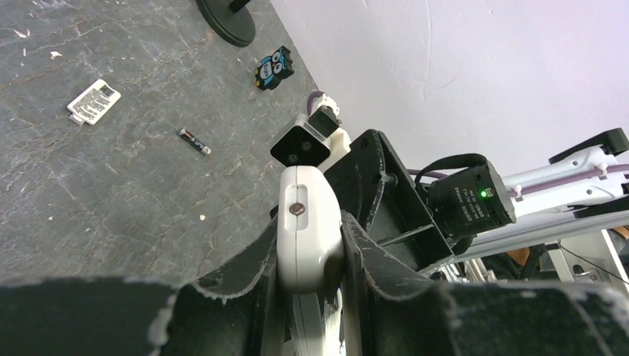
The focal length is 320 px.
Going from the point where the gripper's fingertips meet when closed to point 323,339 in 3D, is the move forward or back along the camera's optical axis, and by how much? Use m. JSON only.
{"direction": "back", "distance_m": 0.028}

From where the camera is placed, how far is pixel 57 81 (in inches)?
11.12

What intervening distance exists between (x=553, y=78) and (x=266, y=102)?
0.57 metres

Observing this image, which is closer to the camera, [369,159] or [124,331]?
[124,331]

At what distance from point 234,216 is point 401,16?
21.95 inches

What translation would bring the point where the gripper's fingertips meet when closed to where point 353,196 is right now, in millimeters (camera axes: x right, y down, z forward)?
(26, -7, 74)

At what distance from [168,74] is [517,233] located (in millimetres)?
732

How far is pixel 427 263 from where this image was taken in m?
0.20

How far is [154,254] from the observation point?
0.30 m

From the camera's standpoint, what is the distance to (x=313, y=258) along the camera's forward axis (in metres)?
0.10

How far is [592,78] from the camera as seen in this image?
0.61 m

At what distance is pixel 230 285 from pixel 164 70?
15.36 inches

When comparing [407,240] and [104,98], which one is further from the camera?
[104,98]

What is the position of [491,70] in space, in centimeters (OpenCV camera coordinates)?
(35.7, -22.3, 65.8)

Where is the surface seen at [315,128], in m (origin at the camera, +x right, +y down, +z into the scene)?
(-0.003, -0.041, 0.268)

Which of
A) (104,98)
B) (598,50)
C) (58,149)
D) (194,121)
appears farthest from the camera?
(598,50)

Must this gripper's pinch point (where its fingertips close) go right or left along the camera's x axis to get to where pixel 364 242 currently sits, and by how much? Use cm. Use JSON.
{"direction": "right", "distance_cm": 1.7}

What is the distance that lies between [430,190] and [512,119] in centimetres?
52.8

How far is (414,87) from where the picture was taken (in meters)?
0.72

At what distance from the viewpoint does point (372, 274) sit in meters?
0.08

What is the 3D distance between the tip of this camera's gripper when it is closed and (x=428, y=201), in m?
0.16

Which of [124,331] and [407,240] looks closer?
[124,331]

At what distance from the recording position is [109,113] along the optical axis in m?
0.31

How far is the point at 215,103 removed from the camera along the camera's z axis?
440 millimetres

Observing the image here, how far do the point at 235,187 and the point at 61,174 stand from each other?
0.612 ft

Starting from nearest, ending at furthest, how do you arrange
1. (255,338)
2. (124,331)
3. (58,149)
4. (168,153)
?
1. (124,331)
2. (255,338)
3. (58,149)
4. (168,153)

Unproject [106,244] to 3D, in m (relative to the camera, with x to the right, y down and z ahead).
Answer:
(-0.180, 0.056, 0.268)
